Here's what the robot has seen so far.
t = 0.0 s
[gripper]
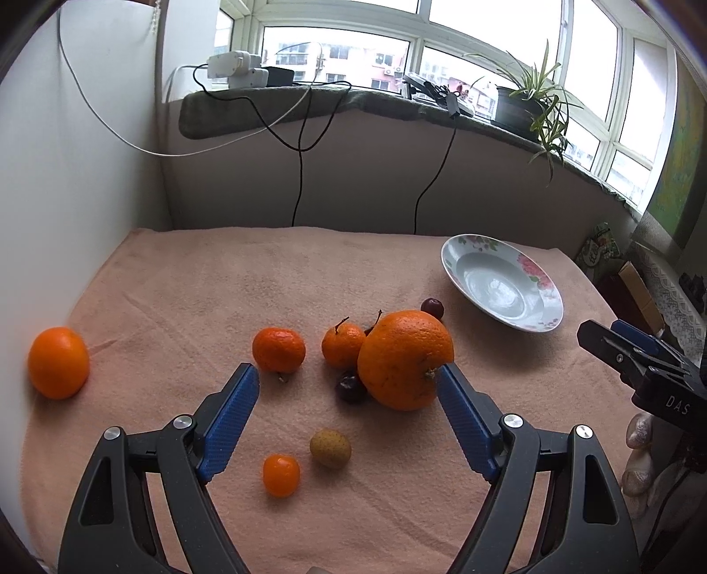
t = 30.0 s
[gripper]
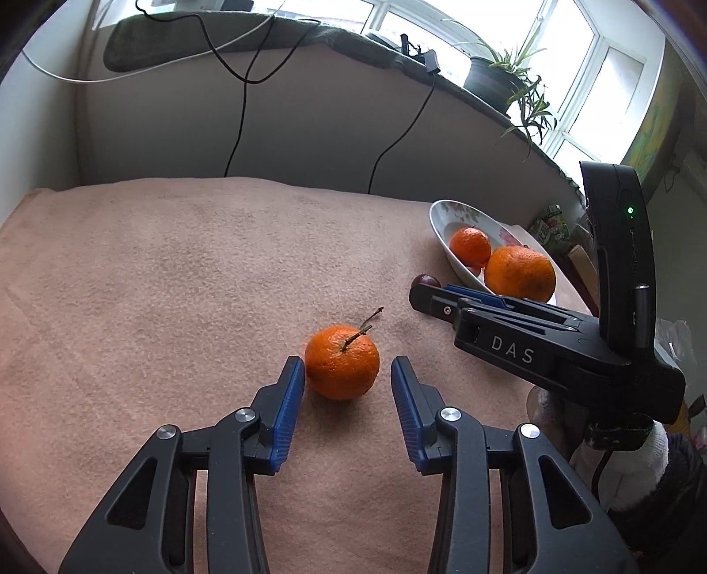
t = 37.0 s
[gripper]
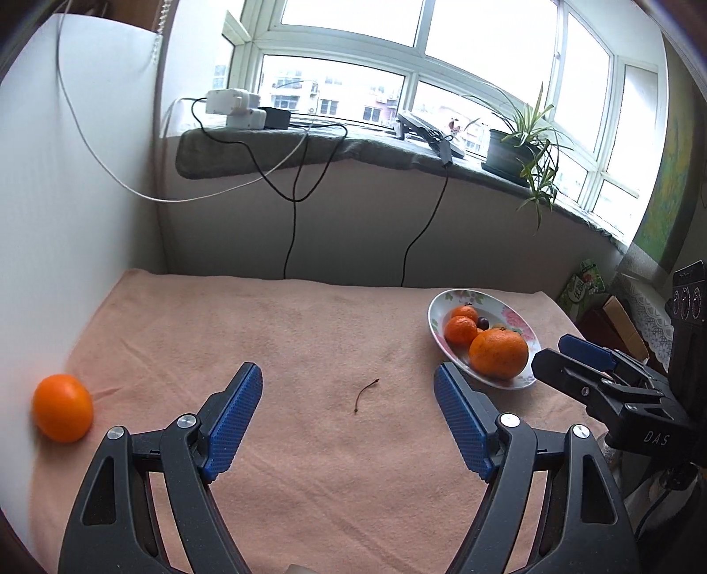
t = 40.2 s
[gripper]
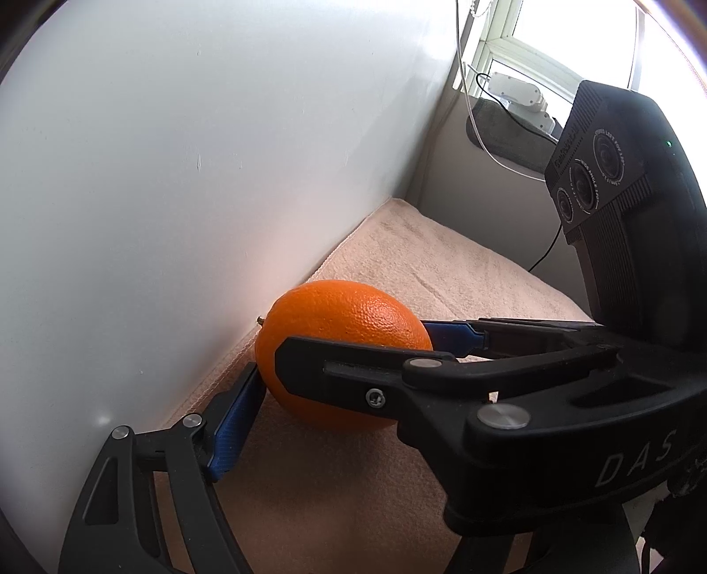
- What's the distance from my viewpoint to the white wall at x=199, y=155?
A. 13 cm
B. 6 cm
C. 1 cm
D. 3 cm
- B. 6 cm
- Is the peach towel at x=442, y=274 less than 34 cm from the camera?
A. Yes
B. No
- A. Yes
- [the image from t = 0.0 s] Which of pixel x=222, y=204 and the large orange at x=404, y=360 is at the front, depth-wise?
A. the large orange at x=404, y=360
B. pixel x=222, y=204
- A. the large orange at x=404, y=360
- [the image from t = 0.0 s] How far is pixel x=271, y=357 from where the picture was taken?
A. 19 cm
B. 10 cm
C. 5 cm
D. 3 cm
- A. 19 cm
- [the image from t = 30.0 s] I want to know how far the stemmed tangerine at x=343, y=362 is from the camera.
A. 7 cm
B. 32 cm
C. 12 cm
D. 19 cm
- C. 12 cm
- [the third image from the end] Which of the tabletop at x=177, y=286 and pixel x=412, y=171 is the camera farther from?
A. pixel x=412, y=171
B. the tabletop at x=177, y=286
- A. pixel x=412, y=171
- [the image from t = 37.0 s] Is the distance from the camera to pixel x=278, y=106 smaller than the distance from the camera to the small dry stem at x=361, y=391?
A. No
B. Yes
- A. No
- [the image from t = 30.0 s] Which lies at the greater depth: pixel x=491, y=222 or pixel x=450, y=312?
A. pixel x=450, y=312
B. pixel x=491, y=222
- B. pixel x=491, y=222
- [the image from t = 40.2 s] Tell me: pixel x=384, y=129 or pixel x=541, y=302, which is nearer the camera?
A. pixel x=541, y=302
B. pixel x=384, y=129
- B. pixel x=384, y=129
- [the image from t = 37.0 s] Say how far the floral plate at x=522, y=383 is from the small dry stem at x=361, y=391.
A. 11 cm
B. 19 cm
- B. 19 cm
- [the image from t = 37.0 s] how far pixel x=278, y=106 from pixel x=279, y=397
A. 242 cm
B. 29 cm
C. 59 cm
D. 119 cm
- D. 119 cm
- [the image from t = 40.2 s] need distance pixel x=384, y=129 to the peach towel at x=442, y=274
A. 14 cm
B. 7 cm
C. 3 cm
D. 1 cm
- A. 14 cm
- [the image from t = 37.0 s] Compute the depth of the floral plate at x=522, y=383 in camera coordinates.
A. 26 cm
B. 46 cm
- A. 26 cm
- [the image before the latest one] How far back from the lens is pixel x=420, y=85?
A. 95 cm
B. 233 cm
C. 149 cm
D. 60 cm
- A. 95 cm
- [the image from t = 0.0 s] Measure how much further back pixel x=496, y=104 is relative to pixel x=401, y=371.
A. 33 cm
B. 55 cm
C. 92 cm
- A. 33 cm
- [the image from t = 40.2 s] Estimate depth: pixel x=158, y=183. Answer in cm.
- 5 cm
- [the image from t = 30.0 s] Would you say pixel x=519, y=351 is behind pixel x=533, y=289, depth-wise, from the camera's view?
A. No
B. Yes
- A. No
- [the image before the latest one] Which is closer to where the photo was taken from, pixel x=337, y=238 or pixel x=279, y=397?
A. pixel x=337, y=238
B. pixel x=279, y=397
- B. pixel x=279, y=397
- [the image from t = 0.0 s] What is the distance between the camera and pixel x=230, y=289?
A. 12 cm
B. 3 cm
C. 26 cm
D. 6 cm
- C. 26 cm
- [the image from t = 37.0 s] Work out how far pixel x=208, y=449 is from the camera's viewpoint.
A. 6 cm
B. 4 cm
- A. 6 cm
